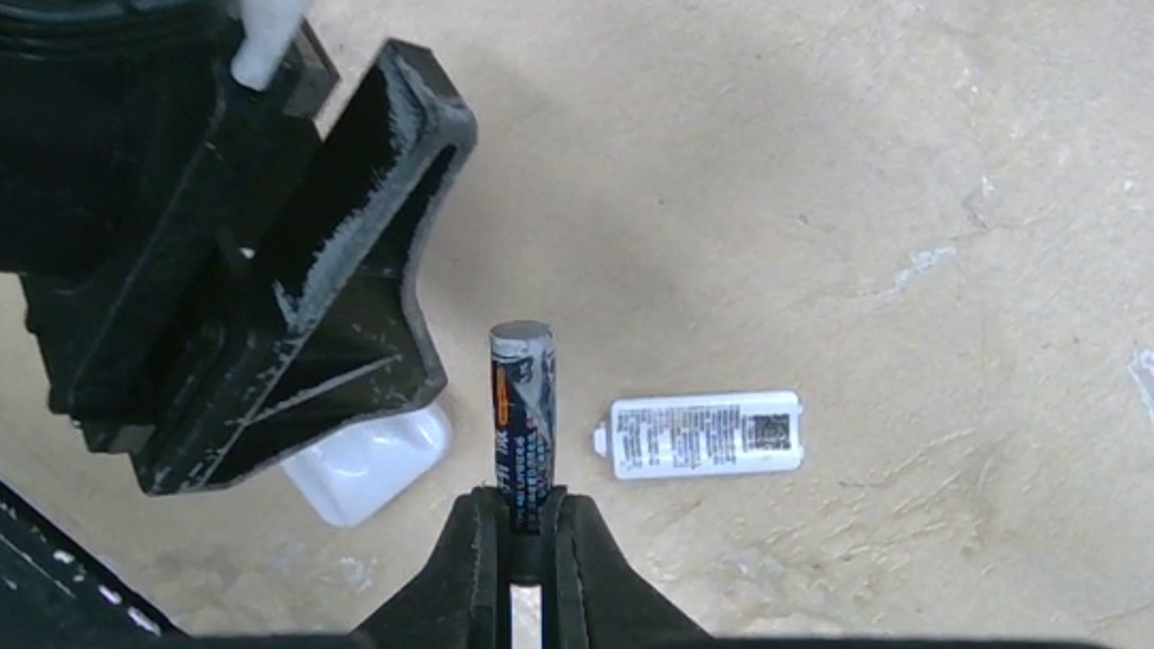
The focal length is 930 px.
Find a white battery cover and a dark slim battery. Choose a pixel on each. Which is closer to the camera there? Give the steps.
White battery cover: pixel (700, 436), depth ≈ 27.7 cm
Dark slim battery: pixel (521, 408), depth ≈ 13.6 cm
Compare the depths: 13.6 < 27.7
Closer to the camera: dark slim battery
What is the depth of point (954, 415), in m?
0.27
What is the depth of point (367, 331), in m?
0.20
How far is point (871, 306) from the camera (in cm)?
27.4
